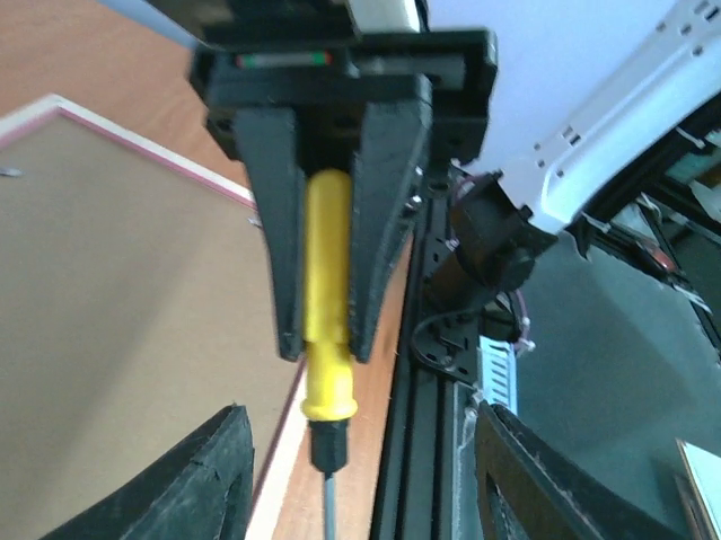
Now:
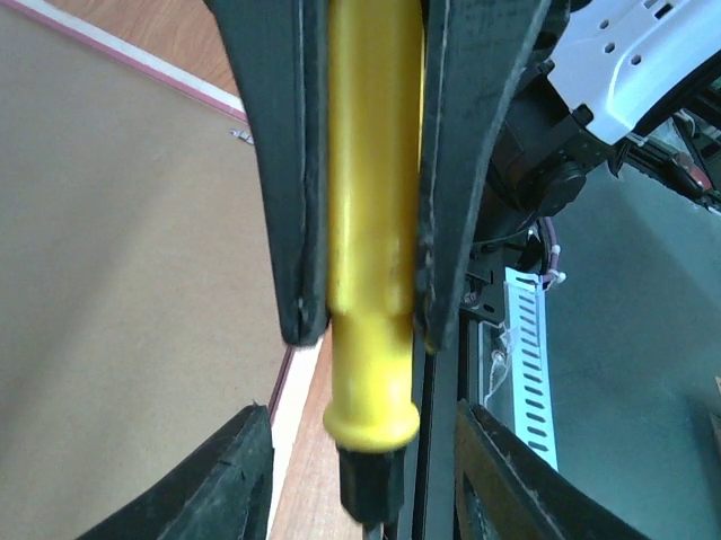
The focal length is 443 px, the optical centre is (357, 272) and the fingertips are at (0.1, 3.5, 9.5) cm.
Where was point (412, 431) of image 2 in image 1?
[352, 412]
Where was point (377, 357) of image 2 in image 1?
[329, 366]
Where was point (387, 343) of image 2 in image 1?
[334, 357]
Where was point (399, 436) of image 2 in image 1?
[341, 414]
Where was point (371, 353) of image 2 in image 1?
[326, 363]
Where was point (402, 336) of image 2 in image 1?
[343, 355]
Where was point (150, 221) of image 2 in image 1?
[179, 291]
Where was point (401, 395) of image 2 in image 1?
[342, 388]
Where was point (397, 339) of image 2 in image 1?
[340, 356]
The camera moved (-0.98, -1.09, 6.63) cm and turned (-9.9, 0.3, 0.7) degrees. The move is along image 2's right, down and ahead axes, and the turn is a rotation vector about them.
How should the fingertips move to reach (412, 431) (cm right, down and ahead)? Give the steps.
Same point in image 1: (352, 412)
Lens distortion: small
Without the rotation = (352, 412) rotated by (9.9, -0.3, -0.7) degrees = (351, 331)
Shift in y = 331 - 431 = -100 px
Pixels from centre = 331 - 272 = 59 px
Depth = (focal length * move down - pixels from centre * move ahead) / shift = (443 * (-1.09) - 59 * 6.63) / (-100) = (-482.87 - 391.17) / (-100) = -874.04 / (-100) = 8.7 cm
Right of the camera = (x - centre x) * depth / focal length = (412 - 357) * 8.7 / 443 = 1.1 cm
Down from the camera = (y - centre y) * depth / focal length = (431 - 272) * 8.7 / 443 = 3.1 cm
From the fingertips = (right, down, depth) - fingertips = (1.1, 3.1, 8.7) - (0.1, 3.5, 9.5) = (1.0, -0.4, -0.8) cm
Between the fingers? yes
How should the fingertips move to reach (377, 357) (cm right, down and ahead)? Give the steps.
Same point in image 1: (329, 366)
Lens distortion: small
Without the rotation = (329, 366) rotated by (9.9, -0.3, -0.7) degrees = (328, 288)
Shift in y = 288 - 357 = -69 px
Pixels from centre = 288 - 272 = 16 px
Depth = (focal length * move down - pixels from centre * move ahead) / shift = (443 * (-1.09) - 16 * 6.63) / (-69) = (-482.87 - 106.08) / (-69) = -588.95 / (-69) = 8.5 cm
Right of the camera = (x - centre x) * depth / focal length = (377 - 357) * 8.5 / 443 = 0.4 cm
Down from the camera = (y - centre y) * depth / focal length = (357 - 272) * 8.5 / 443 = 1.6 cm
From the fingertips = (right, down, depth) - fingertips = (0.4, 1.6, 8.5) - (0.1, 3.5, 9.5) = (0.3, -1.9, -1.0) cm
Between the fingers? no
